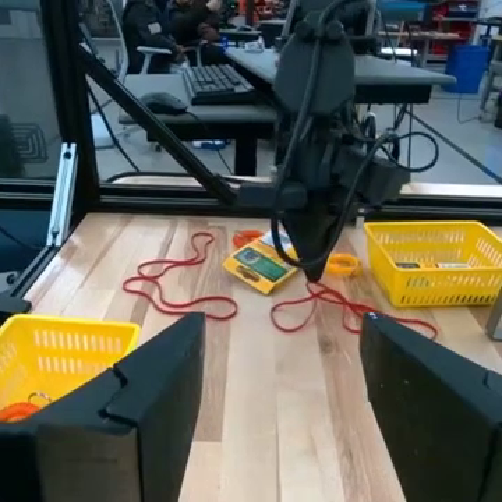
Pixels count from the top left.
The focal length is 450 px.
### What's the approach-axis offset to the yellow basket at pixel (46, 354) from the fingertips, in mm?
234 mm

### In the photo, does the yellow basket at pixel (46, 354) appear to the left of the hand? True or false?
True

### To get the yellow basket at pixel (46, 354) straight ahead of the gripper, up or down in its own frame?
Down

